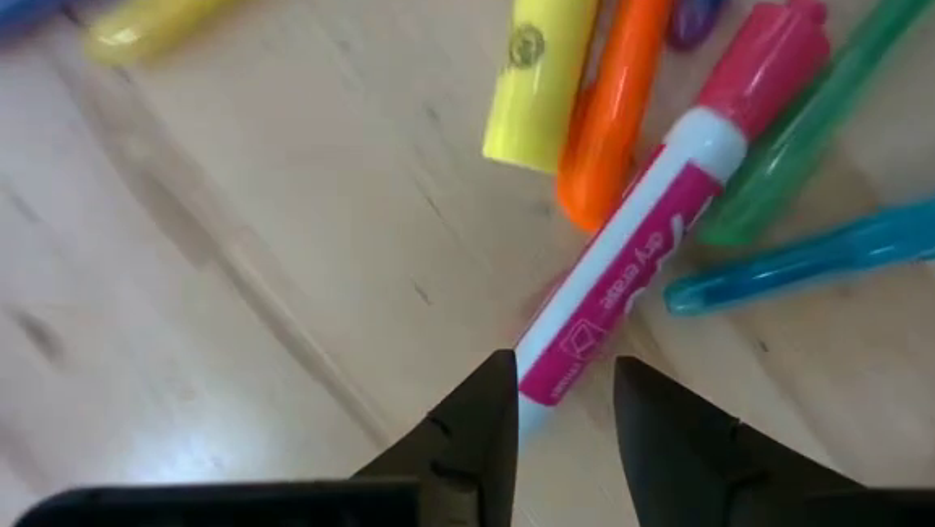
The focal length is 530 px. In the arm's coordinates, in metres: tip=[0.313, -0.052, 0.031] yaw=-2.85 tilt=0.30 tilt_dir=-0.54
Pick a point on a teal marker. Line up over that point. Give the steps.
Teal marker: pixel (859, 245)
Spot straight below the gripper: (578, 360)
Offset right in the image ≈ 0.062 m
Offset up in the image ≈ 0.026 m
Image right, in the arm's axes = (cos(yaw), sin(yaw)) = (cos(-2.85), sin(-2.85)) = (-0.958, -0.287)
Image up, in the arm's axes = (-sin(yaw), cos(yaw)) = (0.287, -0.958)
Move = offset right * image right + offset up * image up = 0.062 * (-0.958, -0.287) + 0.026 * (0.287, -0.958) = (-0.052, -0.043) m
Goal = tip + move = (0.313, -0.052) + (-0.052, -0.043) = (0.261, -0.095) m
Length of the move = sqrt((-0.052)^2 + (-0.043)^2) = 0.067 m
Lined up to begin with (within 0.02 m)? 0.067 >= 0.02, so no
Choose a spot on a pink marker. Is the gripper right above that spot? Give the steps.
Pink marker: pixel (648, 248)
Spot straight below the gripper: (578, 360)
Offset right in the image ≈ 0.015 m
Offset up in the image ≈ 0.026 m
Image right, in the arm's axes = (cos(yaw), sin(yaw)) = (cos(-2.85), sin(-2.85)) = (-0.958, -0.287)
Image up, in the arm's axes = (-sin(yaw), cos(yaw)) = (0.287, -0.958)
Move = offset right * image right + offset up * image up = 0.015 * (-0.958, -0.287) + 0.026 * (0.287, -0.958) = (-0.007, -0.029) m
Goal = tip + move = (0.313, -0.052) + (-0.007, -0.029) = (0.306, -0.081) m
Length of the move = sqrt((-0.007)^2 + (-0.029)^2) = 0.030 m
Lined up (within 0.02 m)? 0.030 >= 0.02, so no
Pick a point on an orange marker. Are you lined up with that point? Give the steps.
Orange marker: pixel (616, 102)
Spot straight below the gripper: (578, 360)
Offset right in the image ≈ 0.008 m
Offset up in the image ≈ 0.058 m
Image right, in the arm's axes = (cos(yaw), sin(yaw)) = (cos(-2.85), sin(-2.85)) = (-0.958, -0.287)
Image up, in the arm's axes = (-sin(yaw), cos(yaw)) = (0.287, -0.958)
Move = offset right * image right + offset up * image up = 0.008 * (-0.958, -0.287) + 0.058 * (0.287, -0.958) = (0.009, -0.058) m
Goal = tip + move = (0.313, -0.052) + (0.009, -0.058) = (0.322, -0.110) m
Length of the move = sqrt(0.009^2 + (-0.058)^2) = 0.059 m
Lined up (within 0.02 m)? 0.059 >= 0.02, so no
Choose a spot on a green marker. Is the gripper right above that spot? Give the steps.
Green marker: pixel (820, 120)
Spot straight below the gripper: (578, 360)
Offset right in the image ≈ 0.053 m
Offset up in the image ≈ 0.054 m
Image right, in the arm's axes = (cos(yaw), sin(yaw)) = (cos(-2.85), sin(-2.85)) = (-0.958, -0.287)
Image up, in the arm's axes = (-sin(yaw), cos(yaw)) = (0.287, -0.958)
Move = offset right * image right + offset up * image up = 0.053 * (-0.958, -0.287) + 0.054 * (0.287, -0.958) = (-0.035, -0.067) m
Goal = tip + move = (0.313, -0.052) + (-0.035, -0.067) = (0.278, -0.119) m
Length of the move = sqrt((-0.035)^2 + (-0.067)^2) = 0.076 m
Lined up (within 0.02 m)? 0.076 >= 0.02, so no
